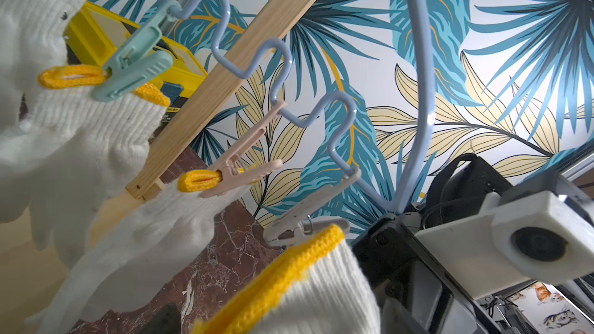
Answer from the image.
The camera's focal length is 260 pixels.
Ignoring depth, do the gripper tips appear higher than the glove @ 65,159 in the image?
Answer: No.
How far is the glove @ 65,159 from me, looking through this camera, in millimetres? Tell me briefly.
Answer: 203 mm from the camera.
